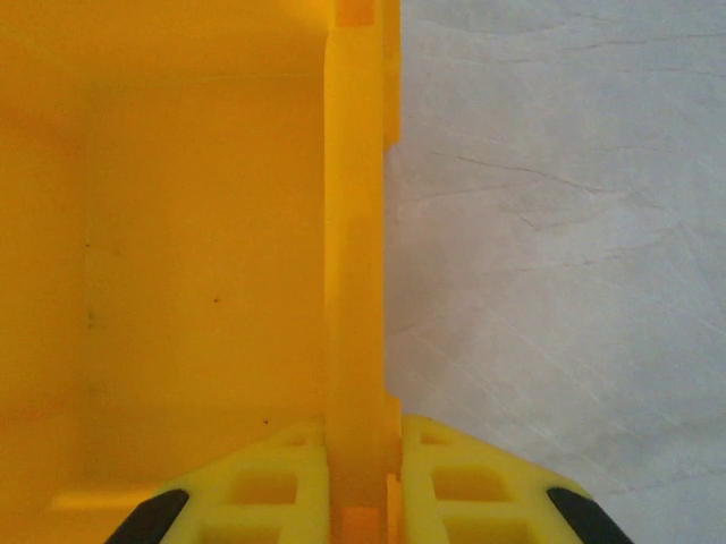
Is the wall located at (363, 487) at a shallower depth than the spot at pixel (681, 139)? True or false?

true

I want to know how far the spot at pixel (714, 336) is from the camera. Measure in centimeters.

Roughly 14.1 centimeters.

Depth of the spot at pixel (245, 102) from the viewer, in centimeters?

About 14.9 centimeters from the camera.

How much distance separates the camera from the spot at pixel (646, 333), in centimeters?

Somewhere near 14.3 centimeters.

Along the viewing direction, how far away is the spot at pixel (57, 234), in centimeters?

It's 14.3 centimeters away.

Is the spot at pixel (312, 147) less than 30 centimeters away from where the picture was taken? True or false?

true

